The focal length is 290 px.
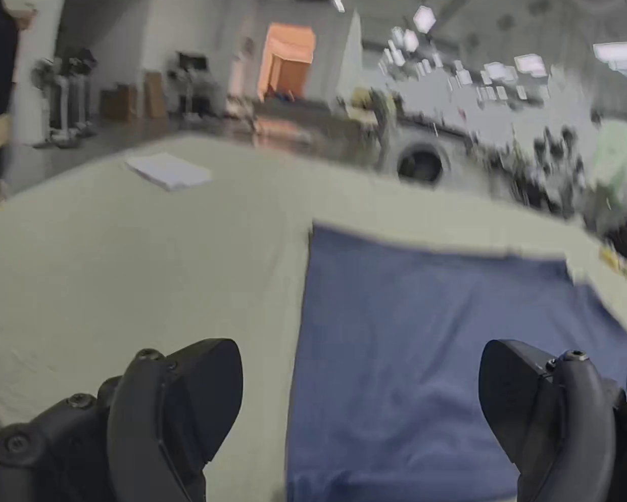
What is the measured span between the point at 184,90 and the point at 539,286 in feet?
21.17

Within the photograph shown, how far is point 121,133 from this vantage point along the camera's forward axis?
327.4cm

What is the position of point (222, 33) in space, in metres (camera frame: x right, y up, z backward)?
(-2.268, 4.706, -4.985)

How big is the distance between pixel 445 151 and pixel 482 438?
6.717 ft

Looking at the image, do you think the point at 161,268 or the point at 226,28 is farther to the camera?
the point at 226,28

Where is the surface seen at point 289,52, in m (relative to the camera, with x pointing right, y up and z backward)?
(-0.784, 4.864, -5.973)

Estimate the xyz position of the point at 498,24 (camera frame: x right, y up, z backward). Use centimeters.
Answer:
(542.3, 683.4, -548.7)

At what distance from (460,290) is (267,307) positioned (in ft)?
1.10

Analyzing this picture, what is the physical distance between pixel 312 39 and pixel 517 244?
690.3 centimetres

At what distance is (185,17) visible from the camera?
4070 millimetres

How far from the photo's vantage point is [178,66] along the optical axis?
4.37 meters

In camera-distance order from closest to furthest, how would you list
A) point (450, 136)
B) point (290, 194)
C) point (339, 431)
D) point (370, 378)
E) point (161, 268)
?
point (339, 431), point (370, 378), point (161, 268), point (290, 194), point (450, 136)

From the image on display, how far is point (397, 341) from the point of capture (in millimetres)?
349

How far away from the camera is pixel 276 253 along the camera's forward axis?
475 mm

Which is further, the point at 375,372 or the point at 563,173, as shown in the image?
the point at 563,173

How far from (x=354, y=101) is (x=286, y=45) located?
7.581ft

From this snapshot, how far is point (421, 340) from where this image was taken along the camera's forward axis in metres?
0.35

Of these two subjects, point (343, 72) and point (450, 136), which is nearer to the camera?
point (450, 136)

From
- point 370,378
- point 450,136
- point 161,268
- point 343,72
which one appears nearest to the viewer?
point 370,378

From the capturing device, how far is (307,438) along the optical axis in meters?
0.23

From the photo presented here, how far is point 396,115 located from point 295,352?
1.95 metres

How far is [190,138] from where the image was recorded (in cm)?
104.5

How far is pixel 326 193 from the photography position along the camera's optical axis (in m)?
0.78
